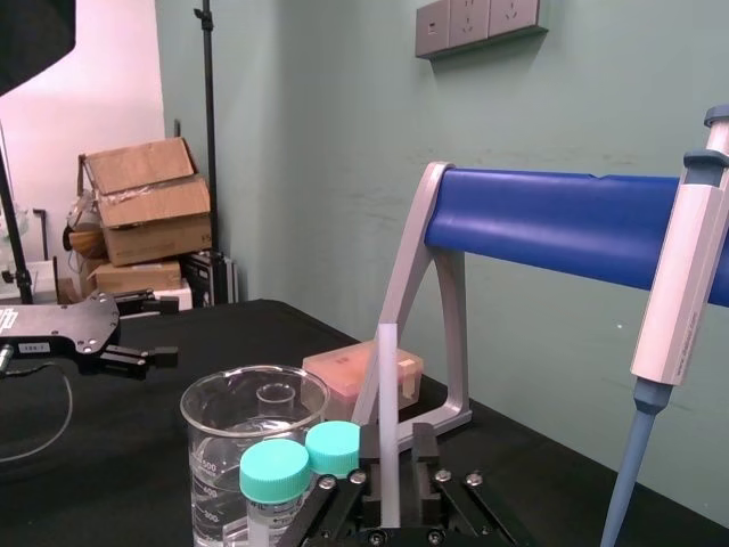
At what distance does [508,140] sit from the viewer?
76.7 centimetres

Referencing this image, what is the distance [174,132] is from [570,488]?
245.6 cm

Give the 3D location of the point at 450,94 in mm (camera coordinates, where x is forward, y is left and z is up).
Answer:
(855, -156, 357)

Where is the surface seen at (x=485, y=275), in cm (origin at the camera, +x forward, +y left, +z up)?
(84.5, -22.0, 1.1)

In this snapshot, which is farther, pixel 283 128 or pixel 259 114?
pixel 259 114

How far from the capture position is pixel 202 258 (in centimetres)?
179.4

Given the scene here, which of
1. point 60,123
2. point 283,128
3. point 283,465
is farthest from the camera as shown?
point 60,123

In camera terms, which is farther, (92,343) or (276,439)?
(92,343)

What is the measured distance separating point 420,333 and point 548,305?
325mm

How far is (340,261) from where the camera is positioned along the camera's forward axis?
1.23 m

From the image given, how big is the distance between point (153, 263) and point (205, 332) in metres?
1.26

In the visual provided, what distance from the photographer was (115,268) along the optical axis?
1.74 m

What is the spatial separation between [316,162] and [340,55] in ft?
0.94

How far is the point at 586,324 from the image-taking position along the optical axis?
0.70m

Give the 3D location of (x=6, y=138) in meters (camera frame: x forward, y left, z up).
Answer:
(2.084, 1.699, 0.667)

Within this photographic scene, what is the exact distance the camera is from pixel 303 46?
1.24 m

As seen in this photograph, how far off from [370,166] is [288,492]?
3.093 ft

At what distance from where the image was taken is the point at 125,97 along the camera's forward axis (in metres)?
2.30

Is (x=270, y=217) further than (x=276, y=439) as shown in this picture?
Yes

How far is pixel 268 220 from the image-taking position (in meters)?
1.56

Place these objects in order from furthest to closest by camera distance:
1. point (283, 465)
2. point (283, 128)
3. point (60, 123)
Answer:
point (60, 123), point (283, 128), point (283, 465)

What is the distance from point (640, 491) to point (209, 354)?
0.53 meters

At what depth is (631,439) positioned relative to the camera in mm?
239
